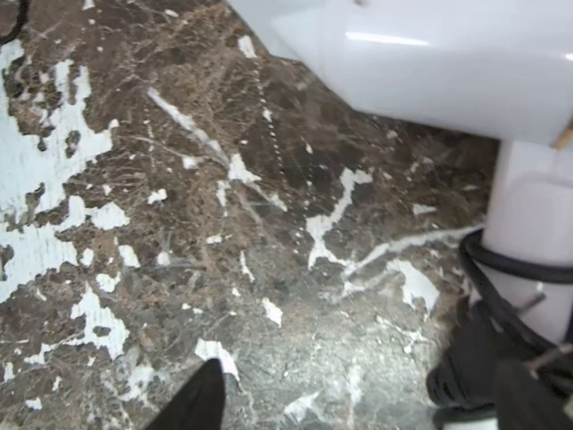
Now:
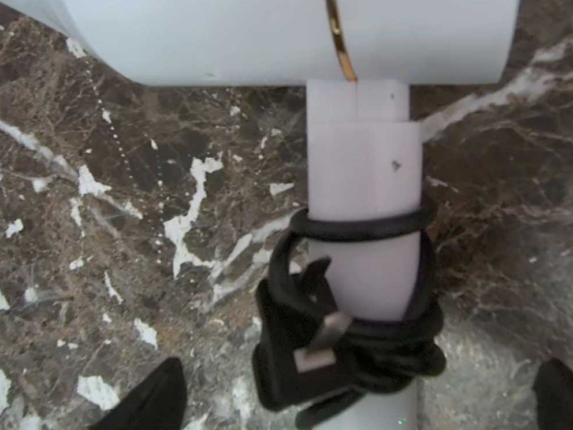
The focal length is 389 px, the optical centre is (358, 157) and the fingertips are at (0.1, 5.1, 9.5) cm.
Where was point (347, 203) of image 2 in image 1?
[534, 247]
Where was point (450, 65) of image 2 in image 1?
out of view
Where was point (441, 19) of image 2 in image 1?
out of view
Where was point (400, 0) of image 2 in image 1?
out of view
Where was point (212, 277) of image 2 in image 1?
[345, 274]
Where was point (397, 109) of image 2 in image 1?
out of view
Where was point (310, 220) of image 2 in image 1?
[491, 252]
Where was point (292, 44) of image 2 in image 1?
[524, 112]
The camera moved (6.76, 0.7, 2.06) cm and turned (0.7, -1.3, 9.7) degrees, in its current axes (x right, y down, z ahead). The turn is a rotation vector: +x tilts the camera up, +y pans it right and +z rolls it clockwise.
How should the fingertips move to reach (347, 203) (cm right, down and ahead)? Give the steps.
In image 1: (534, 247)
Lens distortion: small
Corrected for the turn = (534, 247) rotated by (-0.7, 1.3, -9.7) degrees = (558, 221)
Parallax in x = 558 − 347 = 211 px
Pixels from centre = 558 − 358 = 200 px
Depth = (focal length × move right − pixels from centre × move ahead) ÷ parallax = (389 × 6.76 − 200 × 2.06) ÷ 211 = (2629.64 − 412) ÷ 211 = 2217.64 ÷ 211 = 10.5 cm
Right of the camera = (x − centre x) × depth ÷ focal length = (347 − 358) × 10.5 ÷ 389 = -0.3 cm
Down from the camera = (y − centre y) × depth ÷ focal length = (203 − 157) × 10.5 ÷ 389 = 1.2 cm
From the fingertips = (right, down, depth) − fingertips = (-0.3, 1.2, 10.5) − (0.1, 5.1, 9.5) = (-0.4, -3.9, 1.0) cm
Between the fingers? no
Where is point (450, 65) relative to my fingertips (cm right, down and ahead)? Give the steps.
In image 1: out of view, so can't triangulate
Depth by eye ≈ 9.3 cm
Right of the camera ≈ 2.2 cm
Down from the camera ≈ -2.0 cm
From the fingertips = (right, down, depth) − fingertips = (2.2, -2.0, 9.3) − (0.1, 5.1, 9.5) = (2.1, -7.1, -0.2) cm
Between the fingers? no
